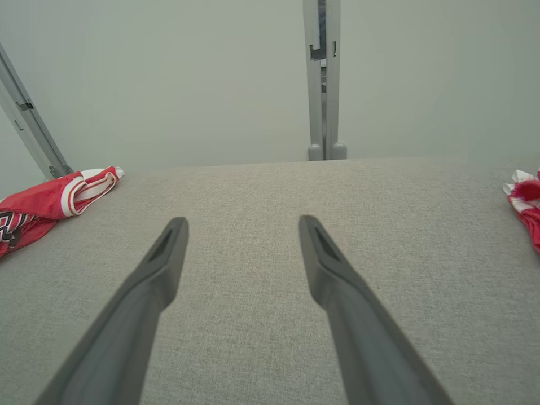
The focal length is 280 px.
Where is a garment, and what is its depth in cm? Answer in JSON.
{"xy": [18, 220], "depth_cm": 40.2}
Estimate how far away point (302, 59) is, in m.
0.702
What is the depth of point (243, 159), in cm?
90.0
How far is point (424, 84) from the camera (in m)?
0.654
